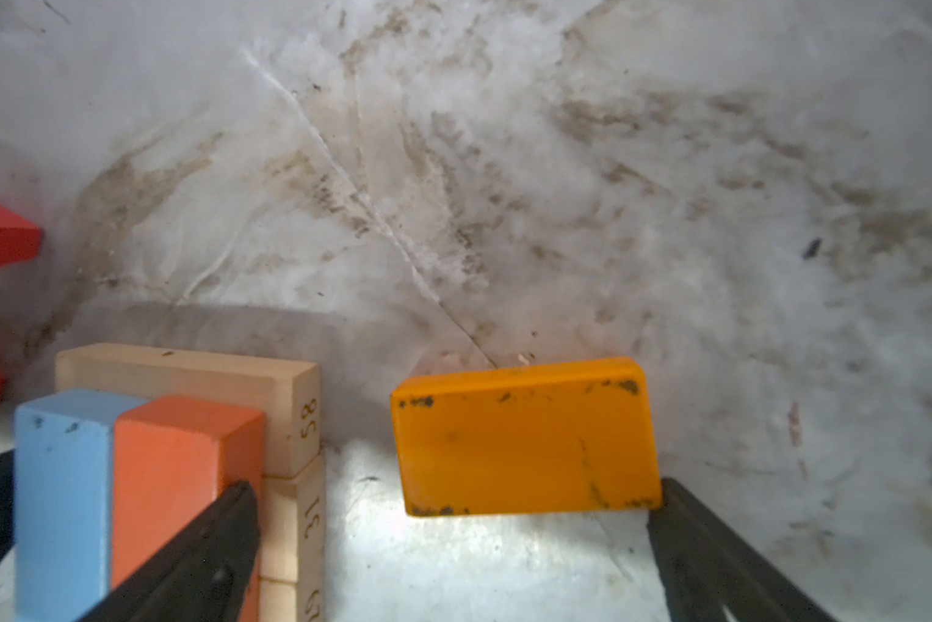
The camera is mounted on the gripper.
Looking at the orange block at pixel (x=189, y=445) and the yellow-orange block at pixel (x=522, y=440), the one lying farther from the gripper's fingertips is the orange block.
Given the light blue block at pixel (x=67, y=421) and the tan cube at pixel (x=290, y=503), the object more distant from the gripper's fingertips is the light blue block.
